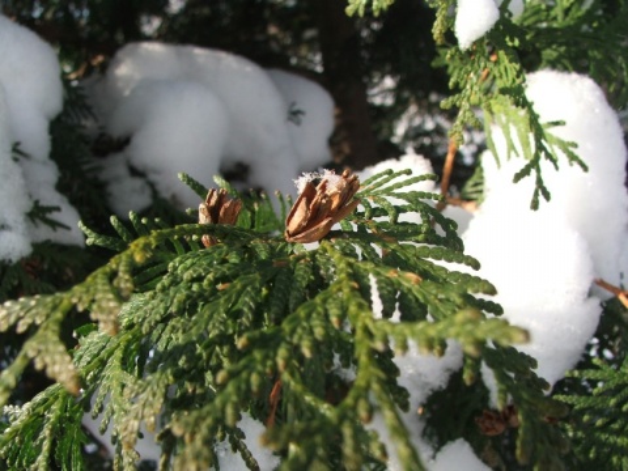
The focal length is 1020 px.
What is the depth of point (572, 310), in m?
0.230
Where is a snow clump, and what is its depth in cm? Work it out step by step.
Position in the image: (209, 118)
Endpoints: (94, 102), (330, 134)
Apparent size = sqrt((330 - 94)^2 + (134 - 102)^2) = 238 px
Physical size ≈ 7.0 cm
Distance = focal length * physical size / apparent size = 1020 * 7.0 / 238 = 30.0 cm
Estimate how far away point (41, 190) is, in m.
0.255
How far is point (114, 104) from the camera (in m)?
0.294
